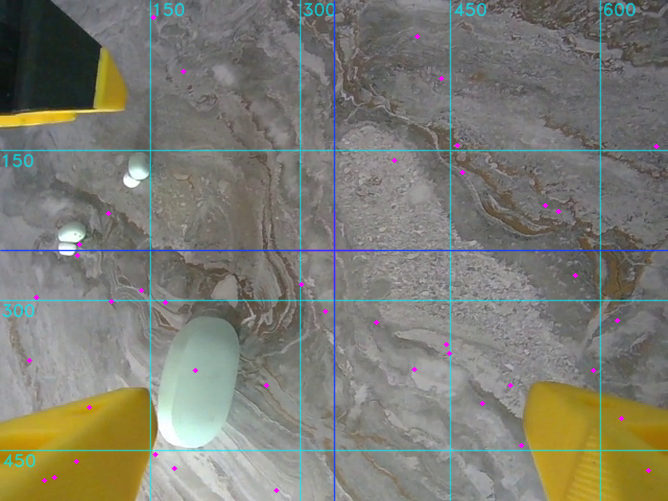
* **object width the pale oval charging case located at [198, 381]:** 37 mm
